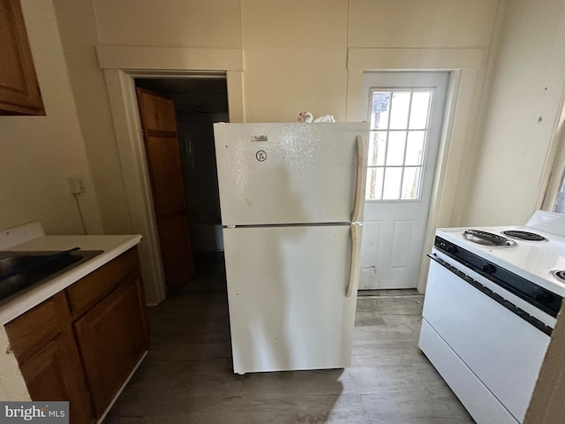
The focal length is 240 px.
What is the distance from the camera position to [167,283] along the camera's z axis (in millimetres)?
2416

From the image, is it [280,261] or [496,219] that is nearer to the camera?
[280,261]

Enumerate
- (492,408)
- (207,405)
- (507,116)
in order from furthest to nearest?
(507,116)
(207,405)
(492,408)

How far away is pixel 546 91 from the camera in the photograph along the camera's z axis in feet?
4.95

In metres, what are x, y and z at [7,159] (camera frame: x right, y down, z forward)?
(-1.56, -0.30, 1.34)

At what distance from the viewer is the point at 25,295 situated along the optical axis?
87 cm

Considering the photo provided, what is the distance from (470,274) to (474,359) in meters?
0.44

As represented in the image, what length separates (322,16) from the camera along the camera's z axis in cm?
179

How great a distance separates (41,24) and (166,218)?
159cm

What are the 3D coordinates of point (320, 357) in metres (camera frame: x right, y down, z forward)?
(0.25, 0.95, 1.54)

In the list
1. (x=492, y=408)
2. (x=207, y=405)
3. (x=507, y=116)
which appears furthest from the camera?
(x=507, y=116)

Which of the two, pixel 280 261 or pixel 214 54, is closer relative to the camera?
pixel 280 261

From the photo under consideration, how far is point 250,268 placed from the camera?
1359 millimetres

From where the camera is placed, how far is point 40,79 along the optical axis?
1.55 m

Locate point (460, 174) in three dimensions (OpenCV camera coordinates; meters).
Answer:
(1.58, -0.33, 2.09)

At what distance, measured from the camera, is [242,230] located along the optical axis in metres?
1.31

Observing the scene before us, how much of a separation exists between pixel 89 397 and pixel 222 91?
2.78 m

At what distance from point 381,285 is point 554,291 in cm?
166

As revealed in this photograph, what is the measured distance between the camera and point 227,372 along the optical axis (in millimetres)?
1607

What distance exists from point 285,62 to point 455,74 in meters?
1.39

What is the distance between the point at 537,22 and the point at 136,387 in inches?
139

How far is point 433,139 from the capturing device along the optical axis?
6.94 ft

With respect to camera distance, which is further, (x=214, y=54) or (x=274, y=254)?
(x=214, y=54)
